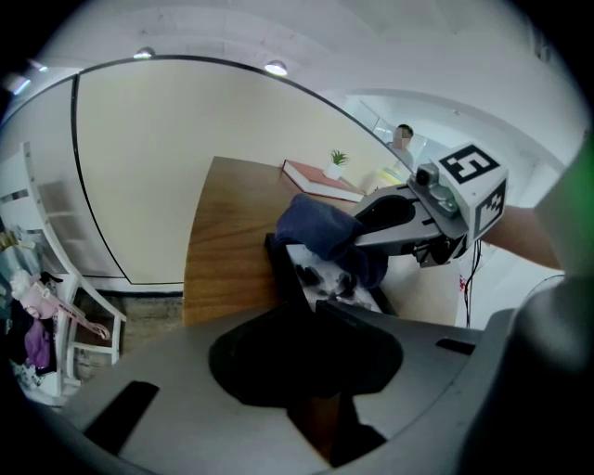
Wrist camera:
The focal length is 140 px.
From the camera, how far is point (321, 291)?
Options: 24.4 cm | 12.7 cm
12.7 cm

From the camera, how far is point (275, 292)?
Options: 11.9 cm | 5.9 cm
11.9 cm

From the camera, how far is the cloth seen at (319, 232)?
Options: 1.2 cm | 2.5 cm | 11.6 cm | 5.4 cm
11.6 cm

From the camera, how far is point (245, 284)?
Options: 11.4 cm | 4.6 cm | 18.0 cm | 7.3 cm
11.4 cm

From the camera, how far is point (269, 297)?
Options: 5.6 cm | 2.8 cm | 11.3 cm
11.3 cm

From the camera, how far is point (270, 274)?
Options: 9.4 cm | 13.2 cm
13.2 cm

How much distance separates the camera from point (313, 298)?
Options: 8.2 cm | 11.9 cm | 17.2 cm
11.9 cm

